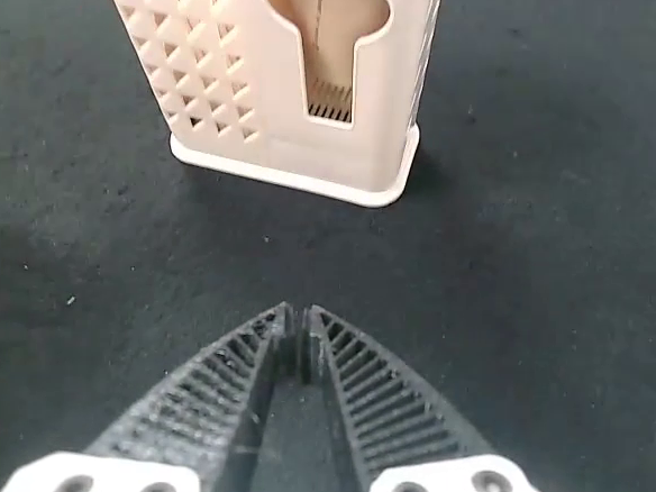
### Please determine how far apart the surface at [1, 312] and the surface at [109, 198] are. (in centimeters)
Roughly 7.4 cm

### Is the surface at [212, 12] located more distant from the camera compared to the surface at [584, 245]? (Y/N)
N

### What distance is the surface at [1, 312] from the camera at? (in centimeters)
Roughly 24.7 cm

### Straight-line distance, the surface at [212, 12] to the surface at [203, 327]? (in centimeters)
Roughly 13.4 cm

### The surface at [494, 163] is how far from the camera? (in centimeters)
Roughly 27.0 cm

